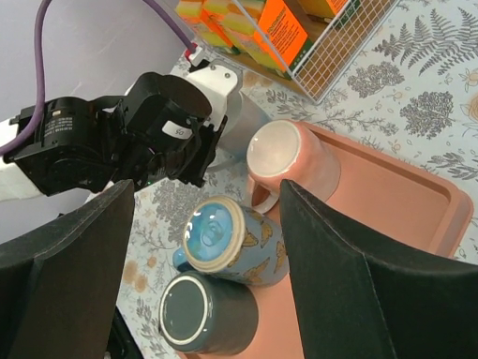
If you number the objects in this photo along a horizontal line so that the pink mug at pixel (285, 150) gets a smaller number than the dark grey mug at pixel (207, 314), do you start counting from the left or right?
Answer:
right
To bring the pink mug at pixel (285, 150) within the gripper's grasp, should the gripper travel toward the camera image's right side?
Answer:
yes
